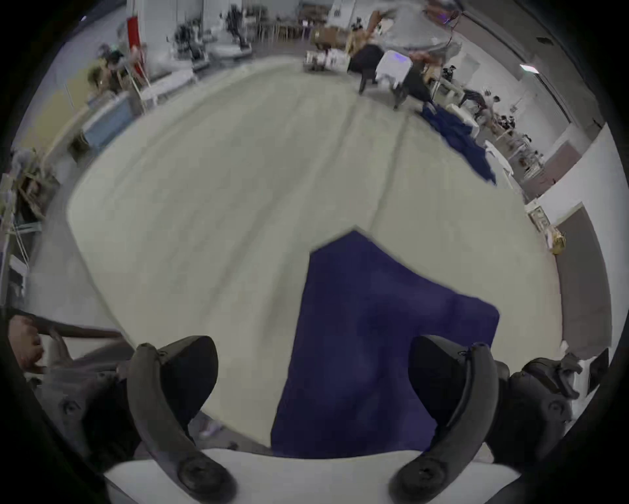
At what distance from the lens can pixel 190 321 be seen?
176 mm

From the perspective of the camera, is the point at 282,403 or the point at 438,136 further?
the point at 438,136

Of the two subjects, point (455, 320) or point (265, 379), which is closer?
point (265, 379)

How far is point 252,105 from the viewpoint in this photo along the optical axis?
350 millimetres

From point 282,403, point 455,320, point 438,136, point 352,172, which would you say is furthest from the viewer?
point 438,136

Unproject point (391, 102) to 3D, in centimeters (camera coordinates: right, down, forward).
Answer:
(27.3, -53.2, 48.3)

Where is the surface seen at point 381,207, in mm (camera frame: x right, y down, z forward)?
(102, -69, 270)

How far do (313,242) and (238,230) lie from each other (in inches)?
3.87

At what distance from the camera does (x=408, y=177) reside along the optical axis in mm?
311

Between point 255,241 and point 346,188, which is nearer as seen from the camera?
point 255,241

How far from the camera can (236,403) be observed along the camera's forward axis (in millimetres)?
148

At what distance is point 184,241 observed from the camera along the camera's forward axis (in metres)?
0.210

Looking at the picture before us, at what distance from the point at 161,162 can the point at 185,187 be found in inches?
4.80

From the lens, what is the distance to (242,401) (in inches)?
5.92

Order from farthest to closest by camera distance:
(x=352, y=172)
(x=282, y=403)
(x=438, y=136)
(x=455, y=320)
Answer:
(x=438, y=136), (x=352, y=172), (x=455, y=320), (x=282, y=403)

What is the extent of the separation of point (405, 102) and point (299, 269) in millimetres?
794

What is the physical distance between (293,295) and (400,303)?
0.428 ft

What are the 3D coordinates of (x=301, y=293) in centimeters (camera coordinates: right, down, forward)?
(-1.5, 4.6, 20.7)

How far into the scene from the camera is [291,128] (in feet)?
1.052

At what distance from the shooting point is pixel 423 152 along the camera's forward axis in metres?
0.365

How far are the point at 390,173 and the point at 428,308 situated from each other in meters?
0.239

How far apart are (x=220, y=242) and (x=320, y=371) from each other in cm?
19.1

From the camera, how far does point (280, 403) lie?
0.510 ft
